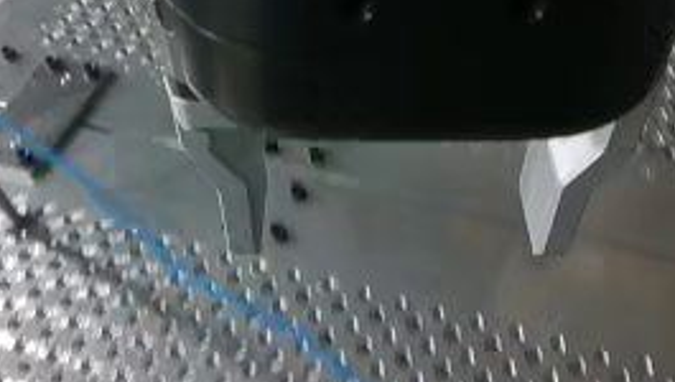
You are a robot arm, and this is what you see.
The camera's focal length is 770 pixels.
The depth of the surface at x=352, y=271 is 0.413 meters.
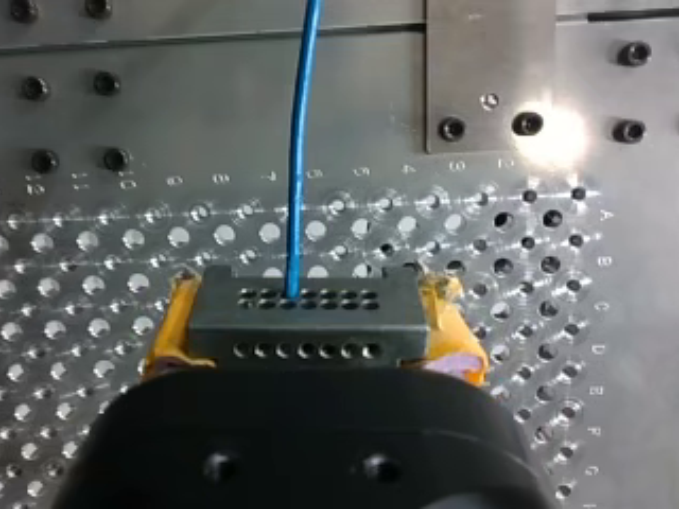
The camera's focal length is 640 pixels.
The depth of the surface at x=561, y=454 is 0.306 meters.
